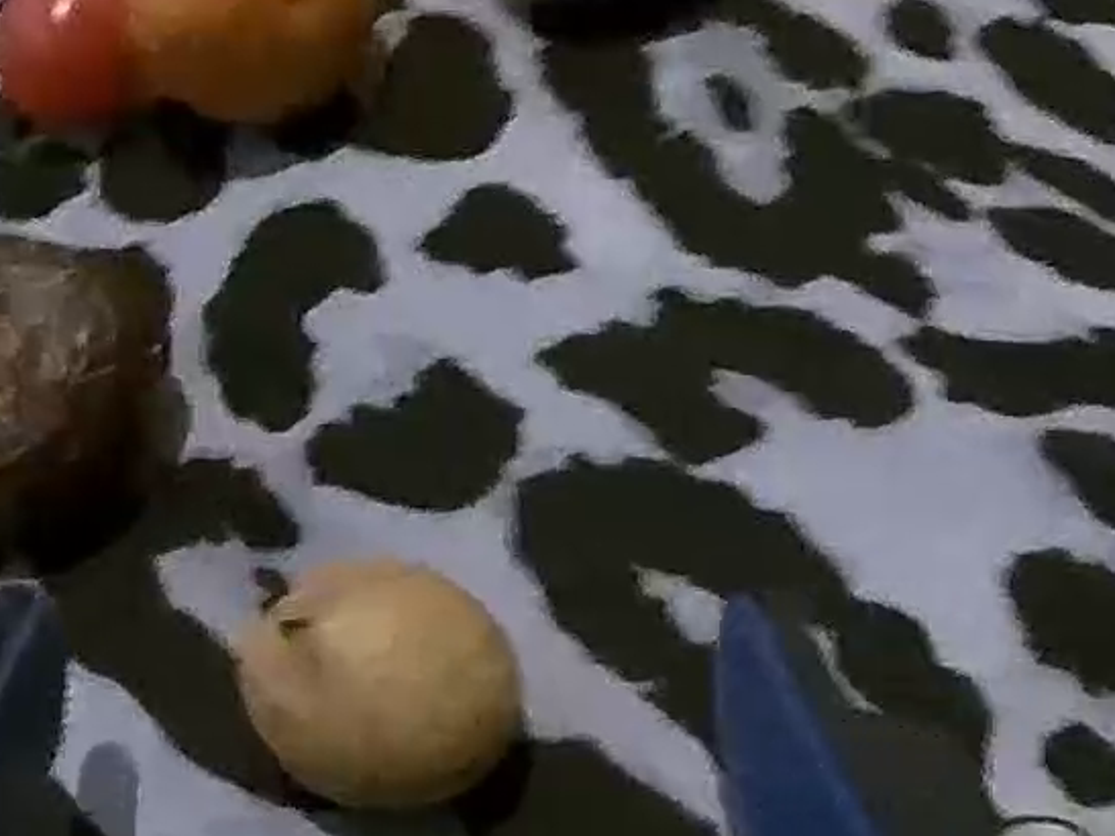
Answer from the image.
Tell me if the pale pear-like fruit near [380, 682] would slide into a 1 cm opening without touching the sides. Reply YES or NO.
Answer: NO
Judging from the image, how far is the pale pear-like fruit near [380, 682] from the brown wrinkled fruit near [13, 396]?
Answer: 60 mm
